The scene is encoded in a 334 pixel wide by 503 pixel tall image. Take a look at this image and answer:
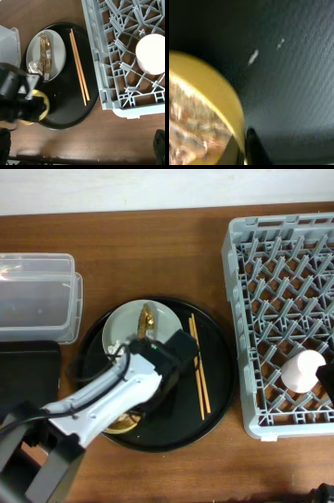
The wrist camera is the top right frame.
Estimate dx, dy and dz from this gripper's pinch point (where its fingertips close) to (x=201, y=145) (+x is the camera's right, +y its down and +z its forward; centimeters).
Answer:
(-3.5, 1.7, 2.2)

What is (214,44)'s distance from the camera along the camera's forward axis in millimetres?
110

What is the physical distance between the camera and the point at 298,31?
0.332 feet

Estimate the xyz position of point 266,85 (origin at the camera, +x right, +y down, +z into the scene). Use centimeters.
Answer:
(1.3, 0.2, 12.4)

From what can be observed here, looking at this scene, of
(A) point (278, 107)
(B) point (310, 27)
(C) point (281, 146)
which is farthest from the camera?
(C) point (281, 146)

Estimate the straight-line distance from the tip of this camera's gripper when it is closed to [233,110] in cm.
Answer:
1.7

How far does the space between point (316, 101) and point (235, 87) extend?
0.070 meters

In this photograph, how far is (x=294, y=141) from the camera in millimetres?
155

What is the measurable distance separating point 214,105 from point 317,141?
0.404ft

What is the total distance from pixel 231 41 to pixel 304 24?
0.051 metres

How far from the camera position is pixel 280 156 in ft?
0.531

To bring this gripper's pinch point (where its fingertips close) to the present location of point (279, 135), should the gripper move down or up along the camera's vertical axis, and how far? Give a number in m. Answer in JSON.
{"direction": "down", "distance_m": 0.019}

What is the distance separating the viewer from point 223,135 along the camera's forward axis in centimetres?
11.6

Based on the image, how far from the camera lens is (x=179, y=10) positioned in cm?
10.0

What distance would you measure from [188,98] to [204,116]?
19 millimetres

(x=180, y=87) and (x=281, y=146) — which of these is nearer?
(x=180, y=87)

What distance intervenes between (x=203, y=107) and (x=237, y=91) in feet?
0.102

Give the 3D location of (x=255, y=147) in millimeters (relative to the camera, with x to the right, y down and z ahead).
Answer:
(2, 29, 67)

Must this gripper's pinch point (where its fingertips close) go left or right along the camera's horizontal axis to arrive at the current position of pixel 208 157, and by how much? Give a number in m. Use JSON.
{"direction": "left", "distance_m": 0.030}

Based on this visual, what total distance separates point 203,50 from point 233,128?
0.215ft

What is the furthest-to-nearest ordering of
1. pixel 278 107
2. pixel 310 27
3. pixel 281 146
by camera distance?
1. pixel 281 146
2. pixel 278 107
3. pixel 310 27

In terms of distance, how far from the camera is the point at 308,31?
10.1 centimetres

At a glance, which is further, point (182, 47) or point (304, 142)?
point (304, 142)

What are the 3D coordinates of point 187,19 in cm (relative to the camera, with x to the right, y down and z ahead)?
(-4.5, -4.4, 10.2)

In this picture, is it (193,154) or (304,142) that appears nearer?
(193,154)

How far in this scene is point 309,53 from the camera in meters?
0.108

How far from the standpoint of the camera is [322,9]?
9.4cm
